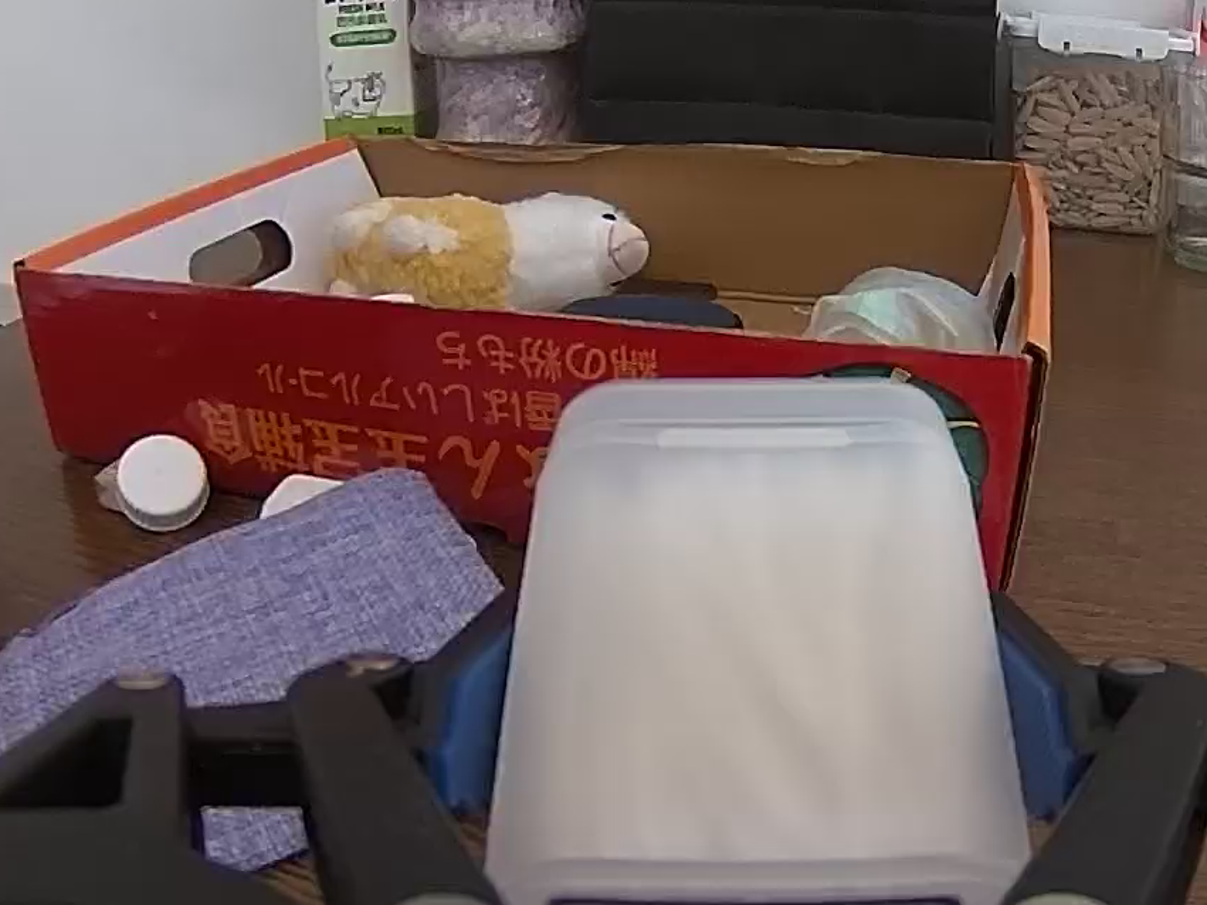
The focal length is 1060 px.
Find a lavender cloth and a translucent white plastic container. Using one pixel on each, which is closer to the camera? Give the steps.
Lavender cloth: at (372, 565), depth ≈ 23.1 cm
Translucent white plastic container: at (758, 692), depth ≈ 9.5 cm
Compare the depths: 9.5 < 23.1
Answer: translucent white plastic container
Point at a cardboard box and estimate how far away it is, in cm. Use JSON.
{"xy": [190, 315], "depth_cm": 27.7}
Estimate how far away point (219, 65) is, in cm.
84.6
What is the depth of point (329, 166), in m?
0.47
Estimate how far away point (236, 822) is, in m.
0.17
